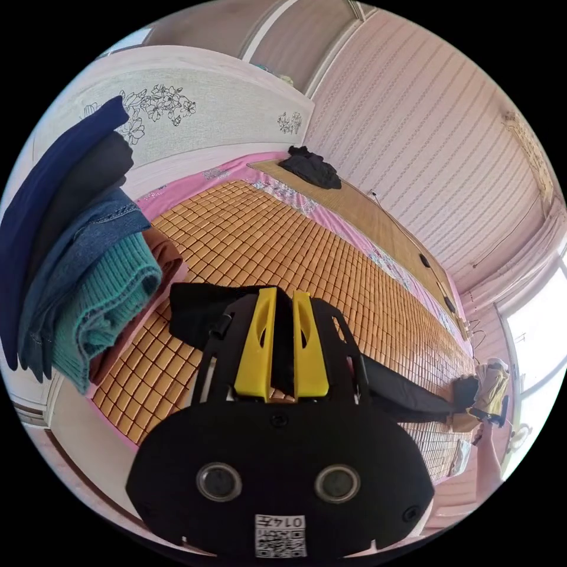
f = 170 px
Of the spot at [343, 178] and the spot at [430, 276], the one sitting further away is the spot at [343, 178].
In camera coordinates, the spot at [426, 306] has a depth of 76.7 cm.
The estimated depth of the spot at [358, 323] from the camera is 49.3 cm.
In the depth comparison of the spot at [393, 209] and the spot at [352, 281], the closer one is the spot at [352, 281].
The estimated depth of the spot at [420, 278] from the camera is 91.5 cm.
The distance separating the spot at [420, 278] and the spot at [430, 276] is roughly 29.2 cm.
